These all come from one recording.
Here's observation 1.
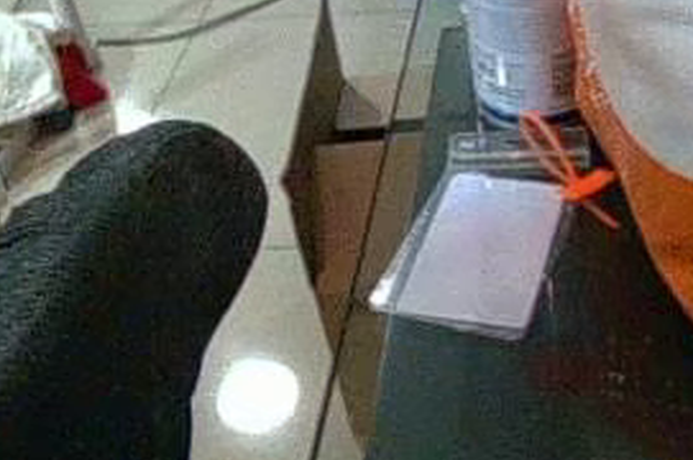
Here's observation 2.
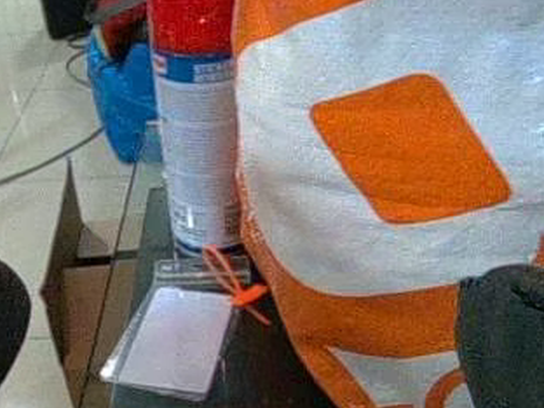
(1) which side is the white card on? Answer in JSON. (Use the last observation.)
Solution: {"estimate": "left"}
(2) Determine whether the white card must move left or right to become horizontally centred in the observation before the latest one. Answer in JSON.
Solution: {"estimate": "left"}
